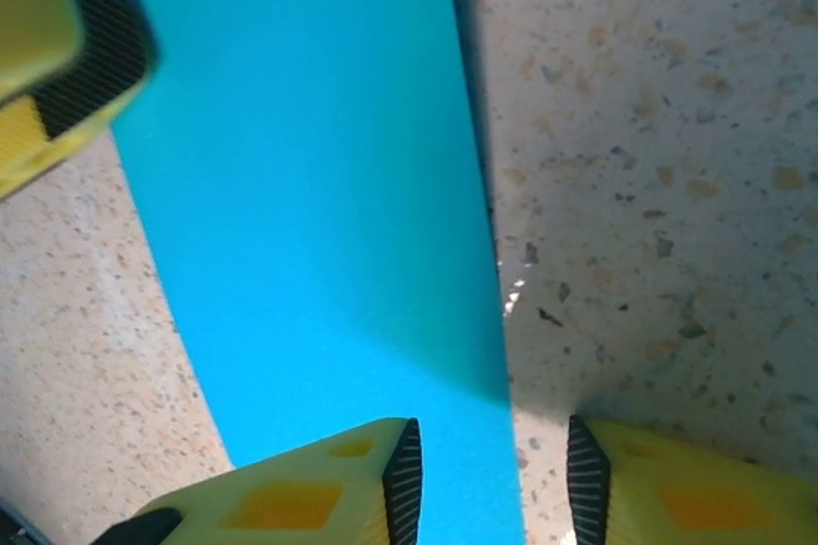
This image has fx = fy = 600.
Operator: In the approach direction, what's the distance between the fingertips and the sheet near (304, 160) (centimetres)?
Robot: approximately 3.3cm
